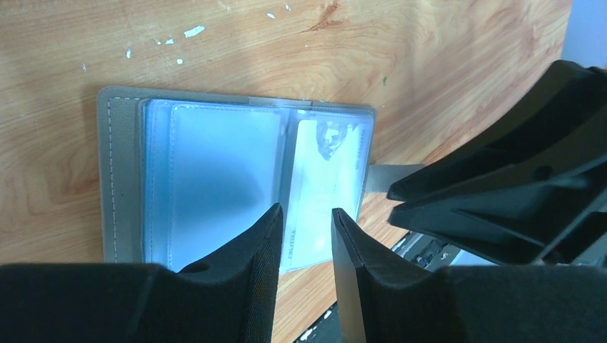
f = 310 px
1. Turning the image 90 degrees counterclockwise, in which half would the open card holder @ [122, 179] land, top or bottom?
bottom
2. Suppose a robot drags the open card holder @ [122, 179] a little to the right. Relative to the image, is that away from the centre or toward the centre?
toward the centre
